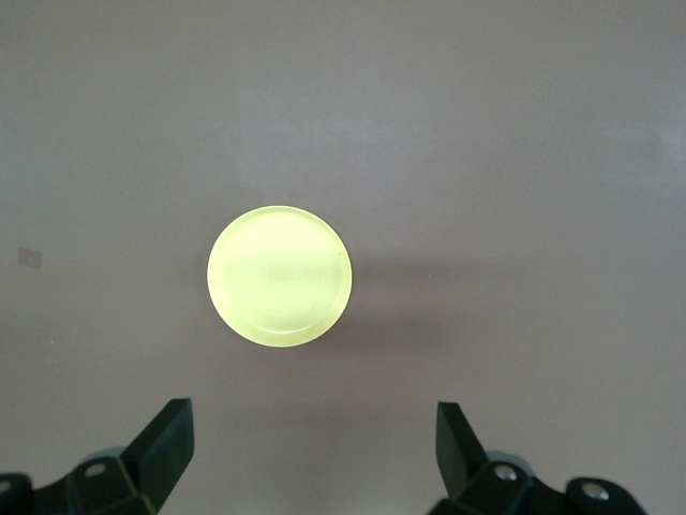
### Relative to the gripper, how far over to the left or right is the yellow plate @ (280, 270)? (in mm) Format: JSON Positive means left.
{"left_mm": 72}

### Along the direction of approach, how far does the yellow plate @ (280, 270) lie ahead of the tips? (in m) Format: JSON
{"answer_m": 0.387}

